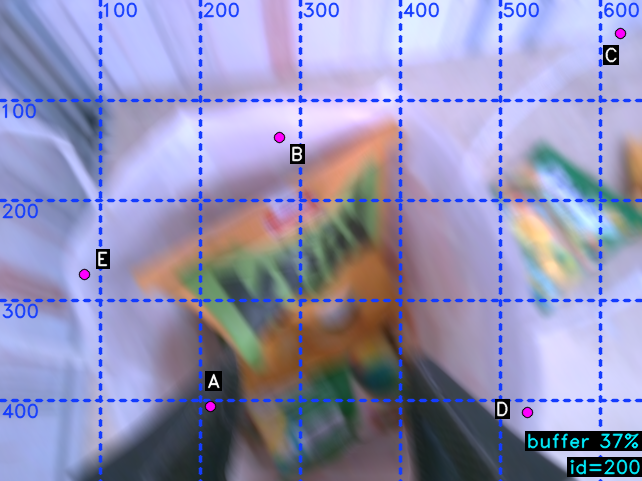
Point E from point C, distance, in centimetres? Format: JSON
{"result_cm": 73.1}
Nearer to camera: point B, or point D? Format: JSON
{"result": "point D"}
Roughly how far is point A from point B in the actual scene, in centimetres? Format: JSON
{"result_cm": 18.5}
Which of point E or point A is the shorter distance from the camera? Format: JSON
{"result": "point A"}
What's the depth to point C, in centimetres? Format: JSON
{"result_cm": 55.7}
